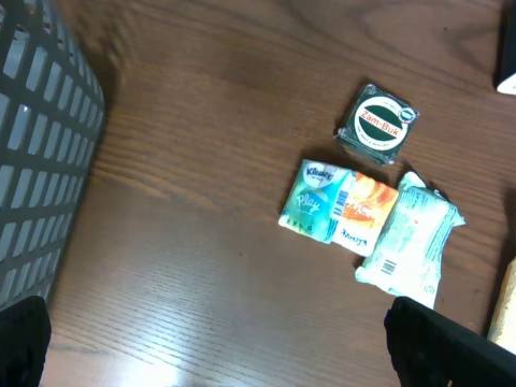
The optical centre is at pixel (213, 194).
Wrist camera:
What is the 3D position of the small green packet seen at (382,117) relative to the camera, given as x, y, z in centimetres with axes x forward, y left, z up?
[35.8, -17.3, 7.8]
